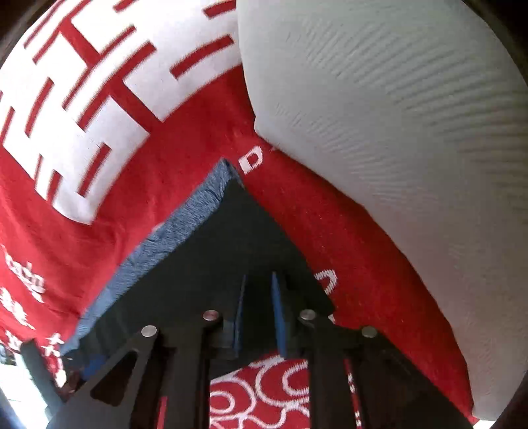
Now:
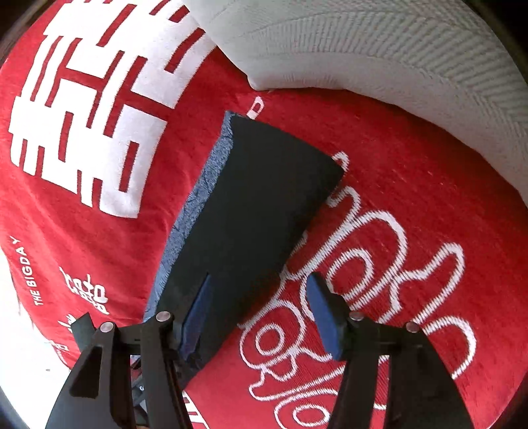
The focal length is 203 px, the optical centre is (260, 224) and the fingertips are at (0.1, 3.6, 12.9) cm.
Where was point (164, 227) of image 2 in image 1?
[115, 241]
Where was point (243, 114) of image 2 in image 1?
[235, 158]
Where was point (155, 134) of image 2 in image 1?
[132, 144]
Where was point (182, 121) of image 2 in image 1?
[166, 139]
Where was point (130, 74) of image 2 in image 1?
[131, 62]
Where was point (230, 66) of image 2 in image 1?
[243, 97]
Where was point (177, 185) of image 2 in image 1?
[139, 206]
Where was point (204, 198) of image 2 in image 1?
[169, 247]
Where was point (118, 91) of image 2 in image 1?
[110, 78]
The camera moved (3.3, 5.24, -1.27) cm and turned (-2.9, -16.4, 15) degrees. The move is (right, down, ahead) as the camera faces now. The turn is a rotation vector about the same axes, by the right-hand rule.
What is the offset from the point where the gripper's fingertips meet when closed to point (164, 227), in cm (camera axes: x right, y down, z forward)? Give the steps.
Same point in image 1: (115, 241)
Lens distortion: too large to triangulate
Estimated depth ≈ 31.6 cm
Right of the camera ≈ -16.2 cm
Down from the camera ≈ 0.5 cm
Offset = (right, down, depth) − fingertips = (-16.2, 0.5, 31.6) − (0.1, 3.6, 12.9) = (-16.3, -3.1, 18.7) cm
Between the fingers? no
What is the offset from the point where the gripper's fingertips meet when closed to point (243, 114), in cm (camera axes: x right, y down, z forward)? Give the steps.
Same point in image 1: (235, 158)
Lens distortion: too large to triangulate
Estimated depth ≈ 21.4 cm
Right of the camera ≈ -2.0 cm
Down from the camera ≈ -13.1 cm
Offset = (right, down, depth) − fingertips = (-2.0, -13.1, 21.4) − (0.1, 3.6, 12.9) = (-2.1, -16.7, 8.5) cm
Between the fingers? no
